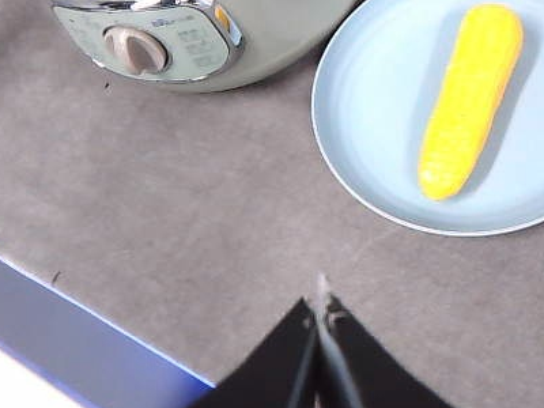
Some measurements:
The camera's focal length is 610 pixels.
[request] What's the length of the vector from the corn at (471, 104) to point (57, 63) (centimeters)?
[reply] 35.0 cm.
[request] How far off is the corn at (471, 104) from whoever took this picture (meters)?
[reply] 0.353 m.
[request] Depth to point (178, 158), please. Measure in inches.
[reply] 17.8 in.
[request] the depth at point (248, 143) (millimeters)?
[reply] 439 mm.
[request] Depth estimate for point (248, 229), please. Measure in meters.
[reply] 0.412 m.
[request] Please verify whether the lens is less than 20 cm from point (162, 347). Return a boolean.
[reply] False
